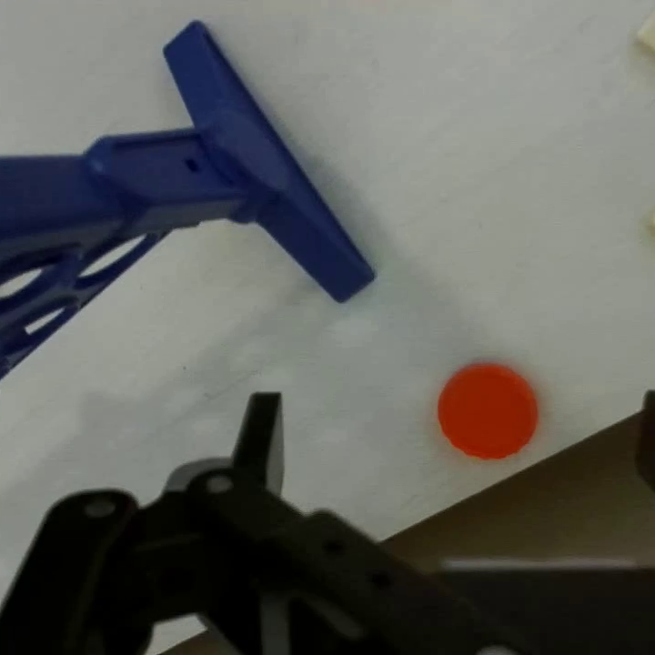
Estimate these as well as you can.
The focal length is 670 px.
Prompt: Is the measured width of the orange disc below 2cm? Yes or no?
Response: No

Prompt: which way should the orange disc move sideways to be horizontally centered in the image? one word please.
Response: Left

